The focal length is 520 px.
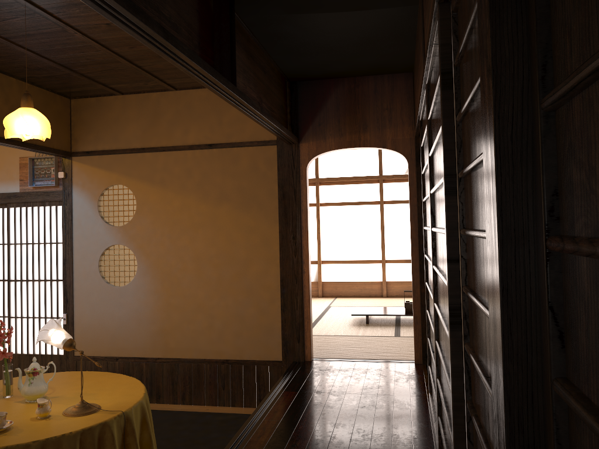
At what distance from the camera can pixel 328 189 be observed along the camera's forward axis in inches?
518

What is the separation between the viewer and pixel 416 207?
459 centimetres

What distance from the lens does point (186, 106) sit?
198 inches

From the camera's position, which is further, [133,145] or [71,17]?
[133,145]

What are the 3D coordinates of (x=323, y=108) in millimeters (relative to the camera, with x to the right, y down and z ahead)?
(224, -931, 4776)

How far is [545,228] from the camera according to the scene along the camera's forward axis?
72 cm

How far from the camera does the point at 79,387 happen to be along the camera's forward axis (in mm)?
3270

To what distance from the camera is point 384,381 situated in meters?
4.08

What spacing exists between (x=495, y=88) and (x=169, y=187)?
4.55 metres

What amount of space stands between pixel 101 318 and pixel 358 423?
3038mm

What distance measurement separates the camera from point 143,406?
3.02 metres

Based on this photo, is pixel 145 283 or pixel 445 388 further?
pixel 145 283

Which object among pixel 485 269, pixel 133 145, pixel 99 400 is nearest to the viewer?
pixel 485 269

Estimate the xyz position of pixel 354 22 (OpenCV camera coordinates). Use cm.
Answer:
(37, -125, 346)

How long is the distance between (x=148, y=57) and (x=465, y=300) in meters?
3.30

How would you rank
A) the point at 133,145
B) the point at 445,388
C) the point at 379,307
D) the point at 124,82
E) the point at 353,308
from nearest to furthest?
the point at 445,388 < the point at 124,82 < the point at 133,145 < the point at 379,307 < the point at 353,308

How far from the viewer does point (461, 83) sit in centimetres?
175

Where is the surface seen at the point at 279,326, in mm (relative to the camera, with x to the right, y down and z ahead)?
(-187, 1084, 4802)

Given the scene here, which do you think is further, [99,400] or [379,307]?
[379,307]

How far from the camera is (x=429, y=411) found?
3.39 metres

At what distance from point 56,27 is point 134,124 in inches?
67.5

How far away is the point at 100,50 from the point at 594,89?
396cm

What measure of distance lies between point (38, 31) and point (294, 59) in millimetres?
1856
